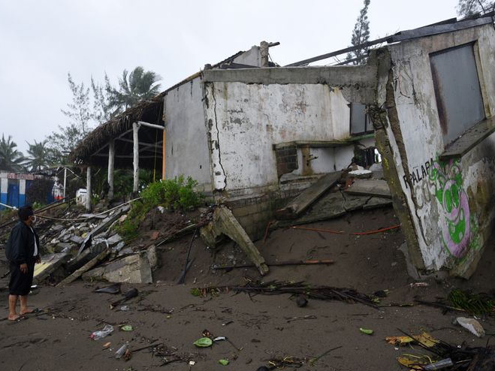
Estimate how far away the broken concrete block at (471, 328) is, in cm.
307.0
